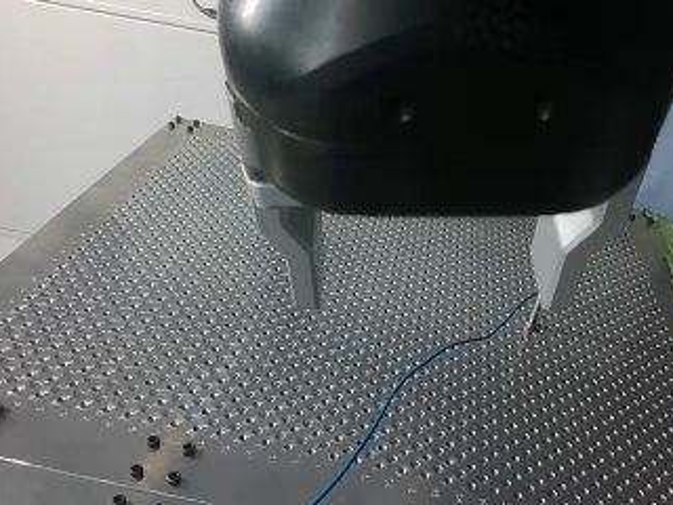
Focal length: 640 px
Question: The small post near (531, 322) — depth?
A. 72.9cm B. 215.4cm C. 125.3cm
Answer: A

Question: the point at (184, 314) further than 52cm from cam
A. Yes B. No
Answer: A

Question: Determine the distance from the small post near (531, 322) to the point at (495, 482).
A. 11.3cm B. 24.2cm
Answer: B

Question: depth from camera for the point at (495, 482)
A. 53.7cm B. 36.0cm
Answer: A

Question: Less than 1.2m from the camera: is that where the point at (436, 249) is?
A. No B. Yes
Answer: B

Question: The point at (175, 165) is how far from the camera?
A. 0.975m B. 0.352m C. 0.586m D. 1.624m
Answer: A

